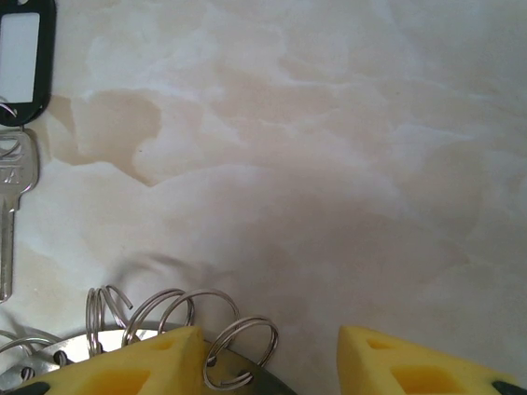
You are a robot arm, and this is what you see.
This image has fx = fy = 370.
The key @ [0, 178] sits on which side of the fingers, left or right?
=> Left
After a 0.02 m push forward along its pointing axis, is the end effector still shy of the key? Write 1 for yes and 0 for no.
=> 1
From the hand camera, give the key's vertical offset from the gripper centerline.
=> Up by 0.030 m
